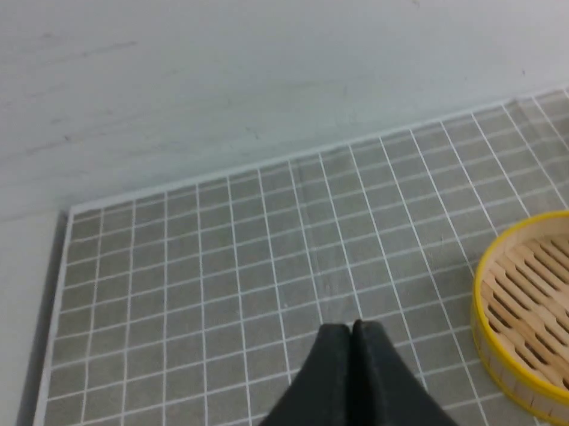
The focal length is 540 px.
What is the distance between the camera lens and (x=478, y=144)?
784 millimetres

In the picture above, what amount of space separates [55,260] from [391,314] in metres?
0.496

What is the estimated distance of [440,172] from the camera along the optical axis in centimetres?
76.6

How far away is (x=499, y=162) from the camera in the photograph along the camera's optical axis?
2.472 feet

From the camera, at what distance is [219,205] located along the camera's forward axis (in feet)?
2.696

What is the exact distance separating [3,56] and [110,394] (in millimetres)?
421

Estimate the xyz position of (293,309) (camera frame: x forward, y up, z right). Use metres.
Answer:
(0.676, -0.121, 0.012)

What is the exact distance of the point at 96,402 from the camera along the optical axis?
65.5cm

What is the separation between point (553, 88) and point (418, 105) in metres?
0.218

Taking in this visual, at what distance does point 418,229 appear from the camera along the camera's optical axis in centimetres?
71.2

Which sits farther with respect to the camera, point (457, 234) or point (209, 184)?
point (209, 184)

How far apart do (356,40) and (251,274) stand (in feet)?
1.121

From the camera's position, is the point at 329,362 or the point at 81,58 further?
the point at 81,58

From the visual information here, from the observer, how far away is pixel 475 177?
74.7 centimetres

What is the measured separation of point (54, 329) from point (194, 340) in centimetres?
19.8

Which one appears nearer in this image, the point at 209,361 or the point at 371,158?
the point at 209,361

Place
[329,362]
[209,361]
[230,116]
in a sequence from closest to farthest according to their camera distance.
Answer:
1. [329,362]
2. [209,361]
3. [230,116]

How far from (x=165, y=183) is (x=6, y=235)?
256mm

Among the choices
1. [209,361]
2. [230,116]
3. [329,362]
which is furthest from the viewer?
[230,116]

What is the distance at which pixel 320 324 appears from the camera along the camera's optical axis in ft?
2.144

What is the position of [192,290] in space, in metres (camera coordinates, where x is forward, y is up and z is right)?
(0.730, -0.103, -0.122)

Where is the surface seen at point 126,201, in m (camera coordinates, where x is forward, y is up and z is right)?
(0.872, 0.018, -0.246)

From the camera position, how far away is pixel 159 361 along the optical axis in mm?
672
